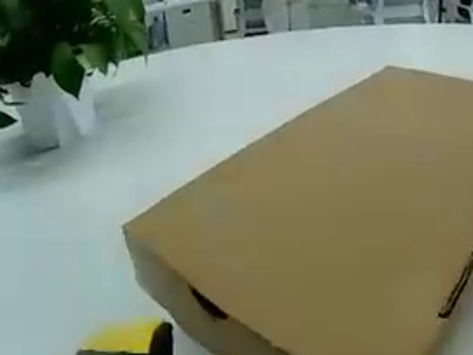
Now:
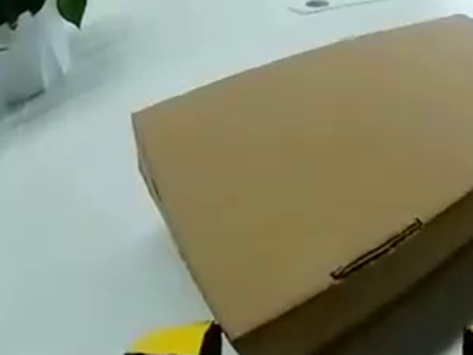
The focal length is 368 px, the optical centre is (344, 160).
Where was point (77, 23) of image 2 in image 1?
[75, 94]
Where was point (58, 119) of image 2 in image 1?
[50, 181]
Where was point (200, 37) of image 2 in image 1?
[206, 124]
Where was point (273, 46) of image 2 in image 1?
hidden
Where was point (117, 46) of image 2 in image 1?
[138, 115]
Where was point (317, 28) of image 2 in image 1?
hidden
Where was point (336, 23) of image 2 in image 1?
hidden
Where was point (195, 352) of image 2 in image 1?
on the gripper
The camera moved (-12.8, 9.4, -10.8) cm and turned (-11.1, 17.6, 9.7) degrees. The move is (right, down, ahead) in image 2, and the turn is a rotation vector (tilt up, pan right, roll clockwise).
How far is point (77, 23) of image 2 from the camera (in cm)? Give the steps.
Same point in image 1: (75, 94)
Lens distortion: too large to triangulate
Depth by eye ≈ 34.3 cm
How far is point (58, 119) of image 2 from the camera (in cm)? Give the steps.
Same point in image 1: (50, 181)
Lens distortion: too large to triangulate
Depth by eye ≈ 35.1 cm
